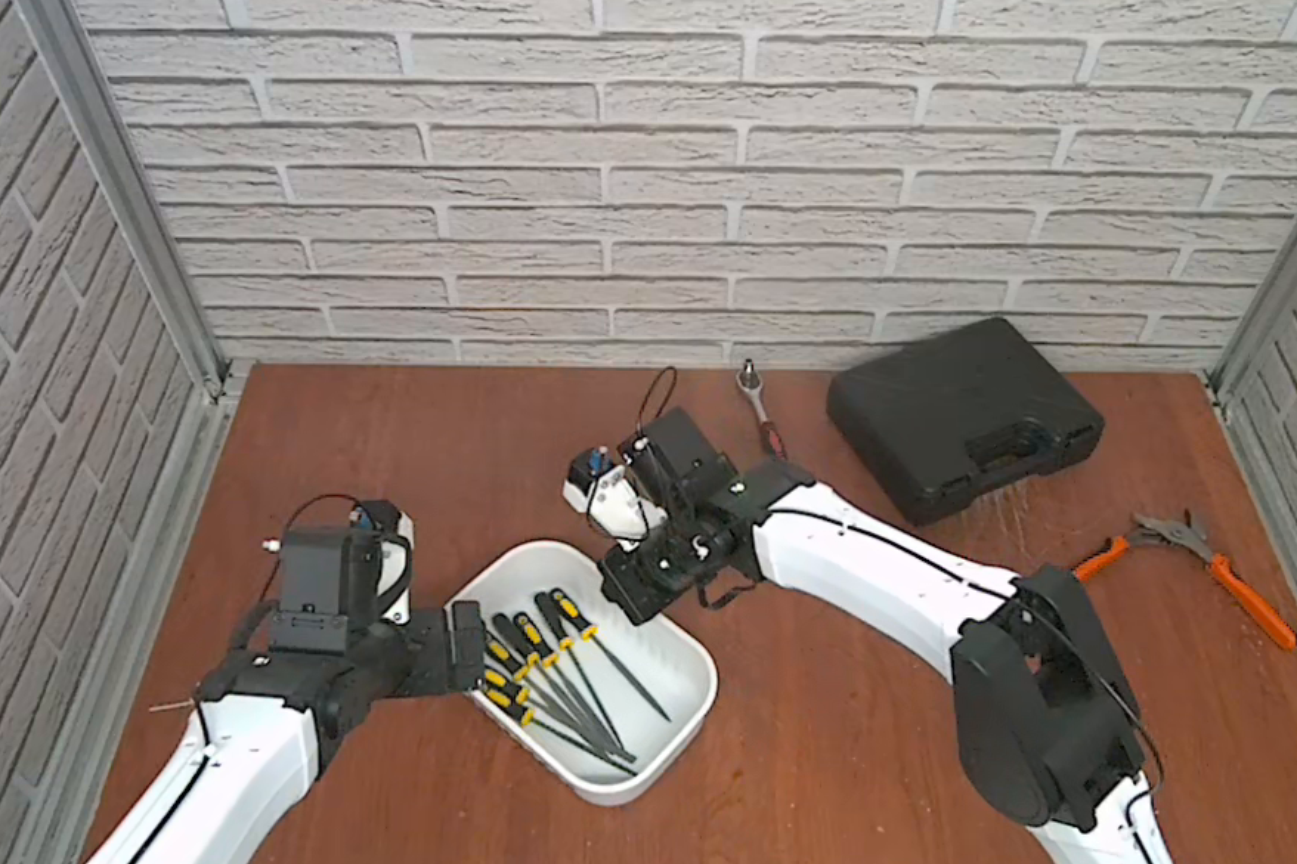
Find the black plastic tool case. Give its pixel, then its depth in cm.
(943, 424), 113.9 cm
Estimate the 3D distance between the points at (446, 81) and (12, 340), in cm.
43.9
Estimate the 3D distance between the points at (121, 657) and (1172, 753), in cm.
98.6
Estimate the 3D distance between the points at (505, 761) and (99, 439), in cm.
51.1
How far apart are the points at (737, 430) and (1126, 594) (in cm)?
42.4
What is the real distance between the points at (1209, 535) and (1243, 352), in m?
0.258
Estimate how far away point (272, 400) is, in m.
1.209
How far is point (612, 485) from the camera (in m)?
0.903
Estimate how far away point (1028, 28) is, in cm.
95.3
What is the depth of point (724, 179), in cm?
108.1
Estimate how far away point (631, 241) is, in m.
1.136
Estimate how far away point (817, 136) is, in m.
1.044
